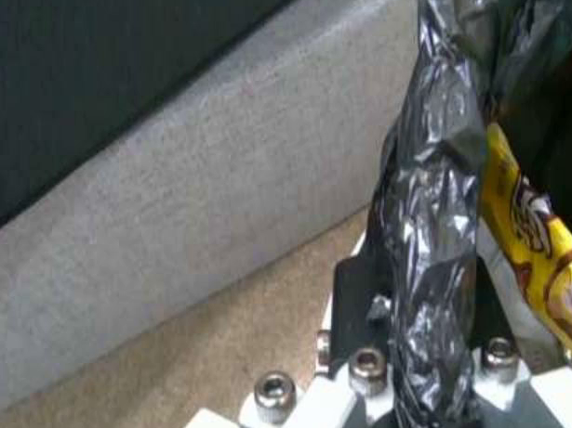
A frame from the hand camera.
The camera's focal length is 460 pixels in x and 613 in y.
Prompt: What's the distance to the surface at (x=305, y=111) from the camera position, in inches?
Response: Roughly 12.6 inches from the viewpoint.

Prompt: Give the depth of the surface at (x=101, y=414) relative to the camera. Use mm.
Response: It's 380 millimeters away.

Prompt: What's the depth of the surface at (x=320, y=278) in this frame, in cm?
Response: About 40.3 centimeters from the camera.

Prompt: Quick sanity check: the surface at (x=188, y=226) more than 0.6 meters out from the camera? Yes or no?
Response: no

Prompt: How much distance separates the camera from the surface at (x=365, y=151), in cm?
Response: It's roughly 36.8 centimeters from the lens.

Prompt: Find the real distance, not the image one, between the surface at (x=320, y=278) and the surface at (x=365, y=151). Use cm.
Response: It's about 9.4 centimeters.

